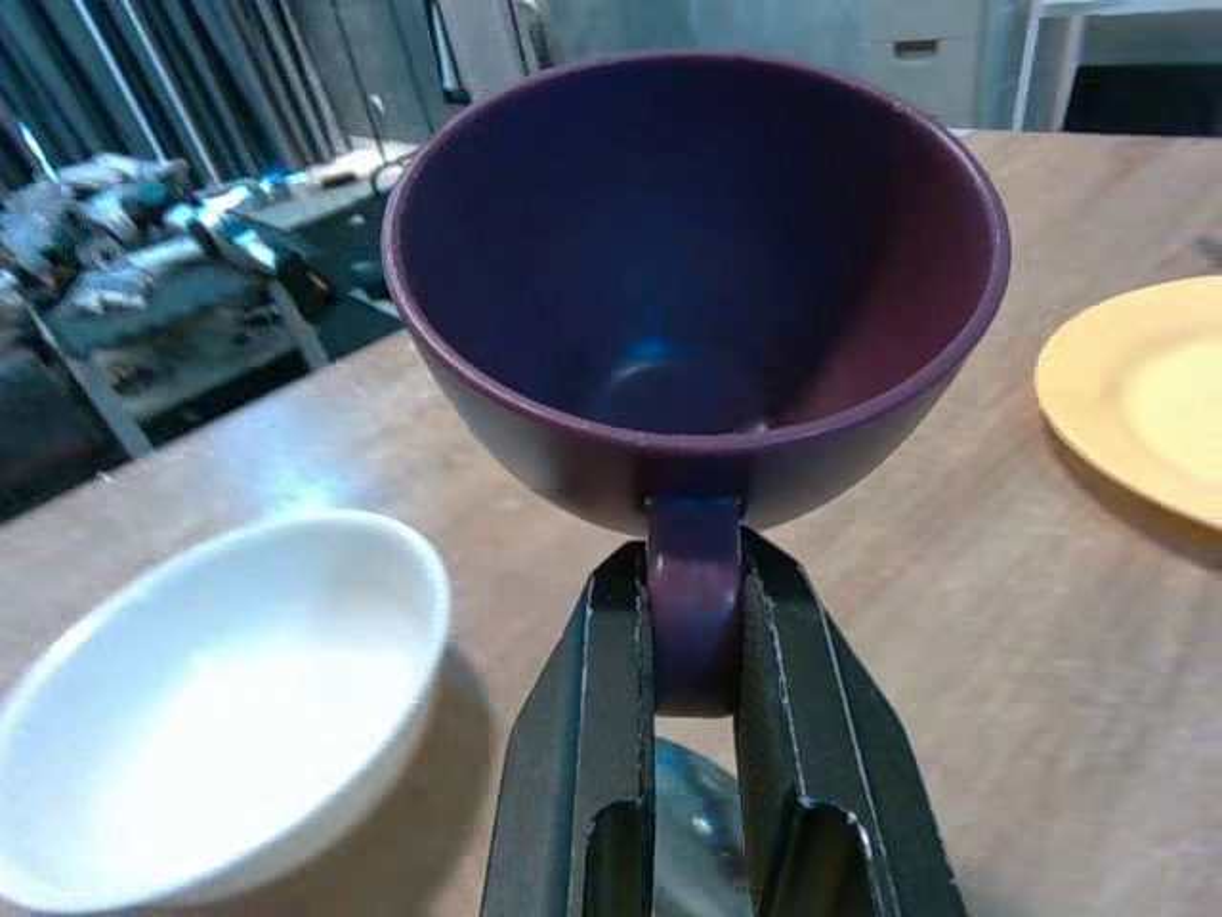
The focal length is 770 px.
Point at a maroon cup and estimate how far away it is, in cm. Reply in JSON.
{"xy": [694, 281], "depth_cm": 15.8}
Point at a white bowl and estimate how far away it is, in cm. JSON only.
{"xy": [222, 717], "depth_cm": 26.3}
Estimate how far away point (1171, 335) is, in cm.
33.0
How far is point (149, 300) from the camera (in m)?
1.48
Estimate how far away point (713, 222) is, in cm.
14.9
